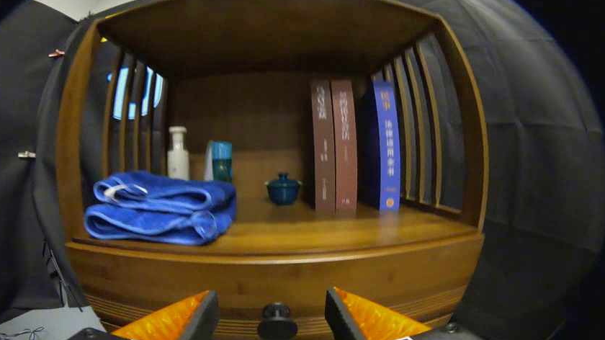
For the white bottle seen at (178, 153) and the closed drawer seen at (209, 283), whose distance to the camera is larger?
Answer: That's the white bottle.
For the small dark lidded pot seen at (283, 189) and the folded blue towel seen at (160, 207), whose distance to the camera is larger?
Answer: That's the small dark lidded pot.
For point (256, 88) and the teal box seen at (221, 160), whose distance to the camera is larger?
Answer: That's point (256, 88).
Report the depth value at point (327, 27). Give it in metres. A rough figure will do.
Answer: That's 0.35 m.
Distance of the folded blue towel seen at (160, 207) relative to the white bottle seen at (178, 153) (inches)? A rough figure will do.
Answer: 9 in or so.
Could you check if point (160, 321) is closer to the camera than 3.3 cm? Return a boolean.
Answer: false
